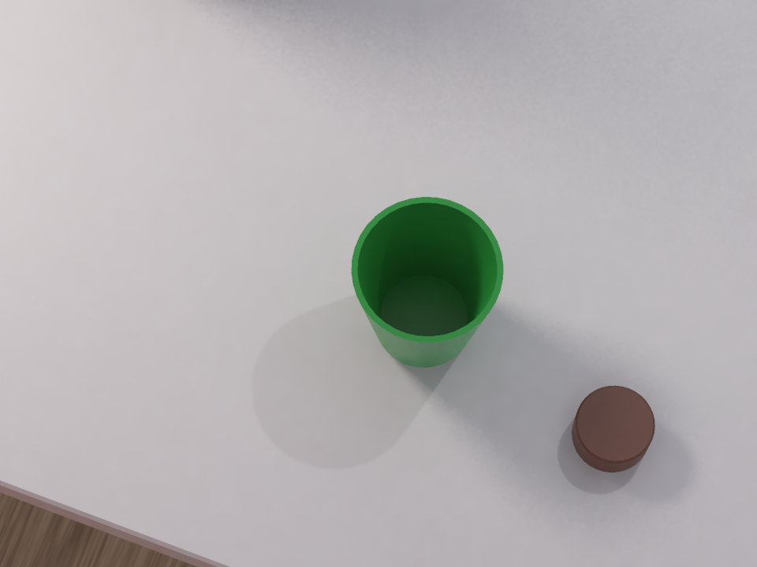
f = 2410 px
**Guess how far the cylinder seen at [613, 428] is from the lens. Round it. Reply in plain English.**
120 centimeters or so.

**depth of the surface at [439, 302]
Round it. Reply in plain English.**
Estimated at 124 centimeters.

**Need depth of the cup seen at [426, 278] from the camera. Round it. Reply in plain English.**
124 centimeters.

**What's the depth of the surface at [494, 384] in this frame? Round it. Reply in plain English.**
About 123 centimeters.

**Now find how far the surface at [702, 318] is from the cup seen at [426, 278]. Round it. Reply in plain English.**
Close to 14 centimeters.

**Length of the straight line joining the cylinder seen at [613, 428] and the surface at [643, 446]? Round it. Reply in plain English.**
Around 2 centimeters, point to point.

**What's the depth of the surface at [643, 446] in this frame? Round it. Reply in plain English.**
Maybe 119 centimeters.

